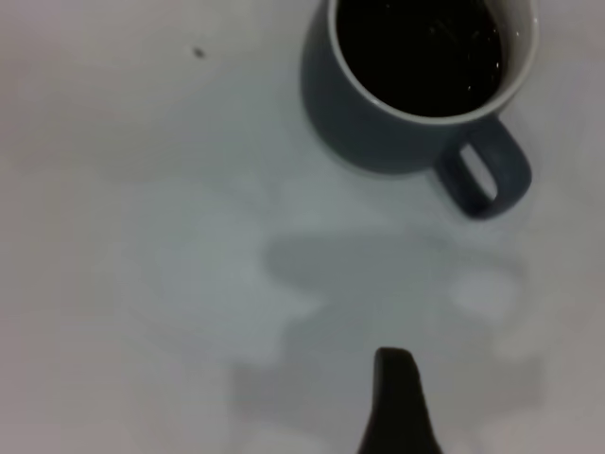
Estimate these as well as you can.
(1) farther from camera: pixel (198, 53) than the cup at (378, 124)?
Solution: yes
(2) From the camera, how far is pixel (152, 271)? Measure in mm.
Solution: 295
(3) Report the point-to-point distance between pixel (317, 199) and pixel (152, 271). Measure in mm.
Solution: 93
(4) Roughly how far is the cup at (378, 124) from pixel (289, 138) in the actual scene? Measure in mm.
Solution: 68
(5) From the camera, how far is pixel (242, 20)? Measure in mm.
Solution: 313
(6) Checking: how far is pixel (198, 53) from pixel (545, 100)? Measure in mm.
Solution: 191
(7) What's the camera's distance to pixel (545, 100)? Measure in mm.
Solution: 318
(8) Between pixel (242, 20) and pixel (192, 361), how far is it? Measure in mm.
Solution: 183
